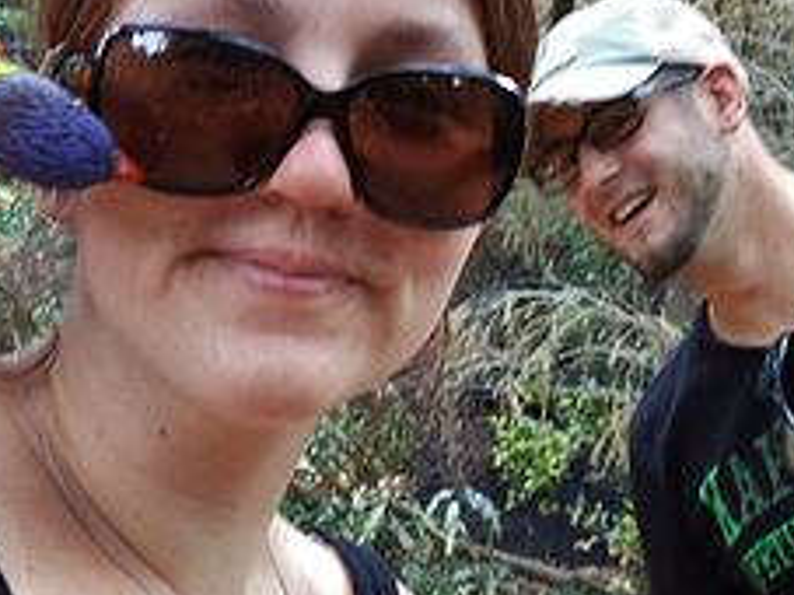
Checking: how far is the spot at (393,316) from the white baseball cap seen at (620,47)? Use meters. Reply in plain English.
A string stretched from the spot at (393,316) to the white baseball cap seen at (620,47) would measure 0.918 m.
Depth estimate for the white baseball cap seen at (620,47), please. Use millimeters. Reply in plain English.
From the lens, the white baseball cap seen at (620,47) is about 2059 mm away.
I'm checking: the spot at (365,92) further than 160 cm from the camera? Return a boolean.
False
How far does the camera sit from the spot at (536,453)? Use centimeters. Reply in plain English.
Looking through the camera, the spot at (536,453) is about 437.2 cm away.
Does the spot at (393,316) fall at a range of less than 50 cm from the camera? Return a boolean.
False
